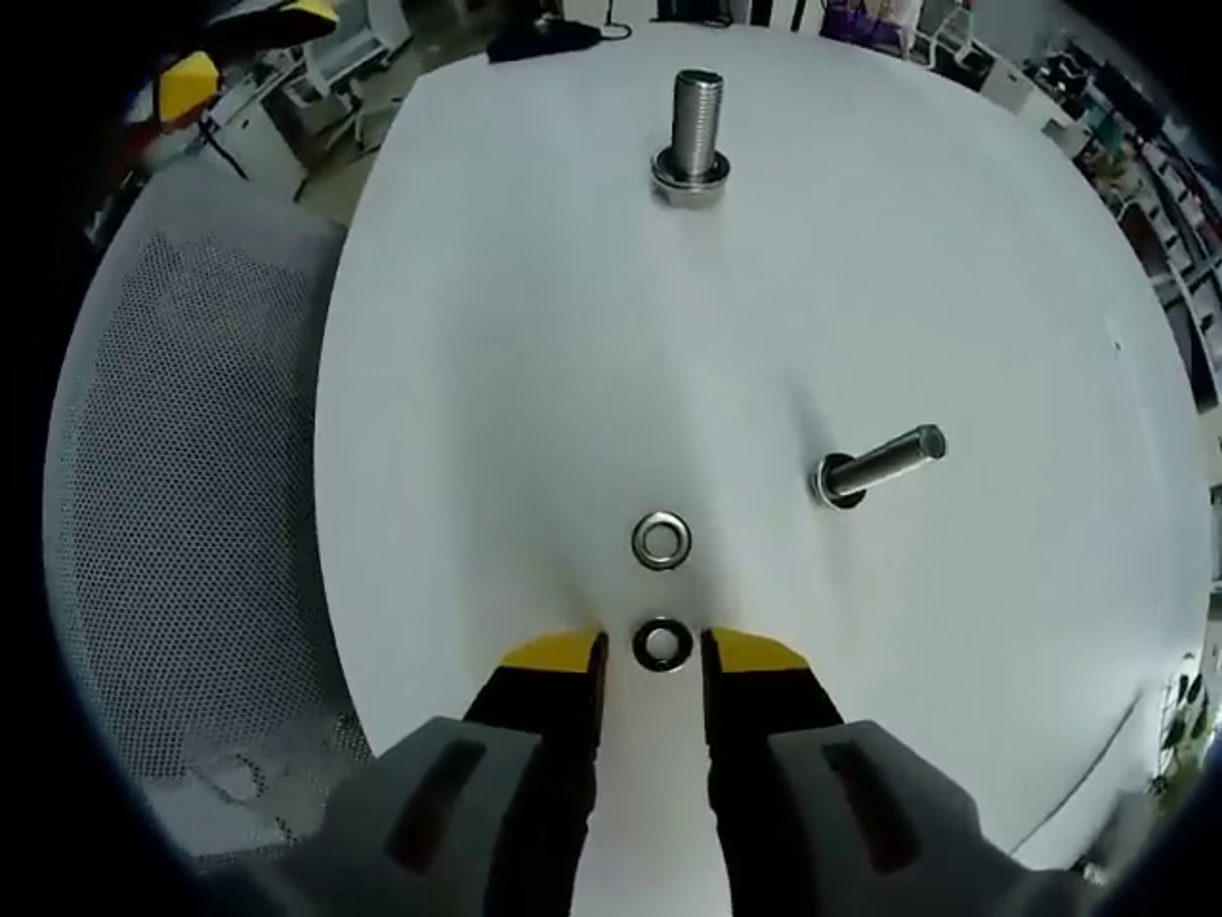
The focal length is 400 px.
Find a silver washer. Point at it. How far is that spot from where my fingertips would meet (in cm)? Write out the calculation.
Where the fingertips would meet: at (674, 621), depth ≈ 12.8 cm
Silver washer: at (659, 520), depth ≈ 13.2 cm
Ahead = object depth − fingertip depth = 13.2 − 12.8 = 0.4 cm
Right of the fingertips ≈ -0.5 cm
Down from the fingertips ≈ -3.4 cm
Straight-line distance = √(ahead² + right² + down²) = √(0.4² + (-0.5)² + (-3.4)²) = 3.5 cm
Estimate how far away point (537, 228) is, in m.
0.163
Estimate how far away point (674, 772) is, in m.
0.111
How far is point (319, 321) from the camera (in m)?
0.197
